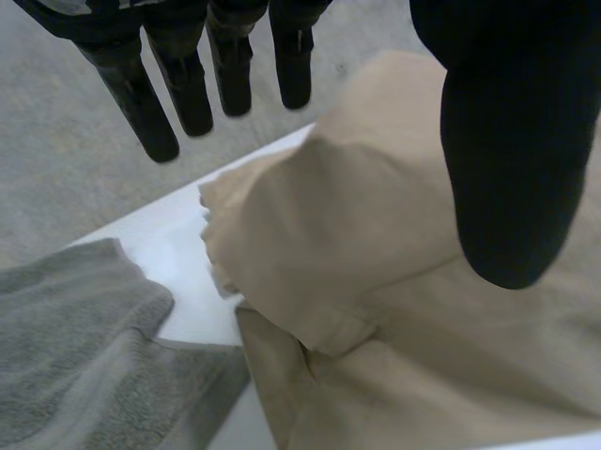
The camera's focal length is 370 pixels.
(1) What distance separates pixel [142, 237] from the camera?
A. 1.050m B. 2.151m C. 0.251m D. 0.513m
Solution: D
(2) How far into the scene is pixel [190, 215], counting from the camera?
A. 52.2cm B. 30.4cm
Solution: A
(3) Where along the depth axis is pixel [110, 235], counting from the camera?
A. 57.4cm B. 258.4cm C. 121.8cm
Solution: A
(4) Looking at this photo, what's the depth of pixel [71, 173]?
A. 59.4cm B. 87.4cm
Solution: A
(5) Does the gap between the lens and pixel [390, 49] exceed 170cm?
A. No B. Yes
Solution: A
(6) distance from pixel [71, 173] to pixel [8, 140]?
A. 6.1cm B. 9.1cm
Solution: B
